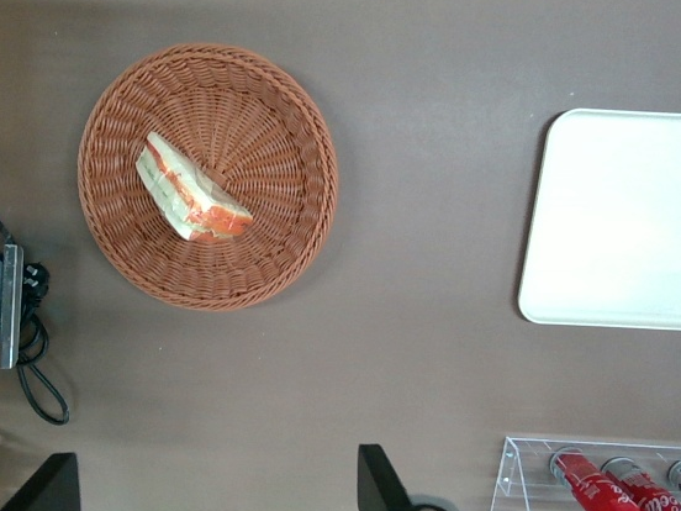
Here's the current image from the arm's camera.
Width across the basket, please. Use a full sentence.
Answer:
The physical width of the basket comes out to 291 millimeters.
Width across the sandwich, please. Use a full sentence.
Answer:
The physical width of the sandwich comes out to 63 millimeters.
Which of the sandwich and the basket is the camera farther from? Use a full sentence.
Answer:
Comparing the basket and the sandwich, the more distant object is the basket.
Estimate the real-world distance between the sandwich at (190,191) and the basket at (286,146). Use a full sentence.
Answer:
A straight line from the sandwich to the basket would be 144 millimeters long.
